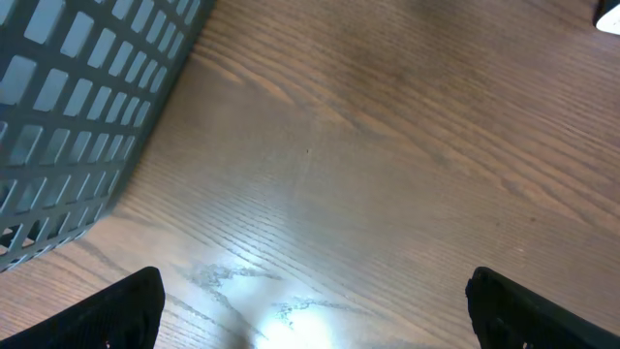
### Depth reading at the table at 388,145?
13.6 in

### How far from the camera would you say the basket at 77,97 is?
8.1 in

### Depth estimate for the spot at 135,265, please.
14.0 in

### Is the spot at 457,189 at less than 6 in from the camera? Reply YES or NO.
NO

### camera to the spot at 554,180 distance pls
13.5 in

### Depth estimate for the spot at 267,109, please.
13.7 in

